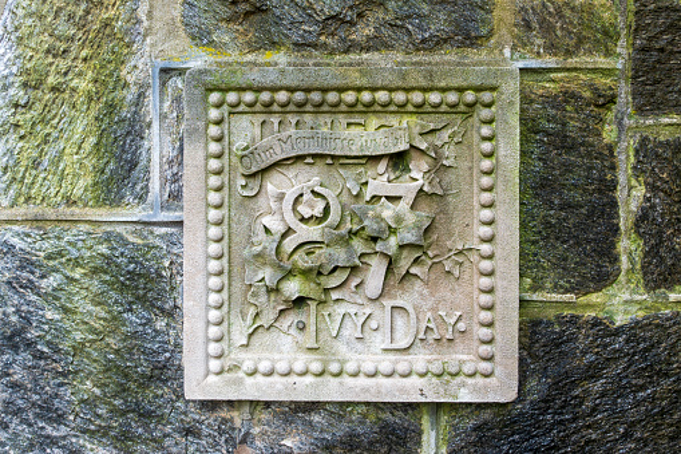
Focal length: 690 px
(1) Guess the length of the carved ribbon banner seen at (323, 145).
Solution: 25.2 centimetres
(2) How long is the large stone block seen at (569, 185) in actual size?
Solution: 32.8 centimetres
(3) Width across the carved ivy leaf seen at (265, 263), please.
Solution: 7.4 centimetres
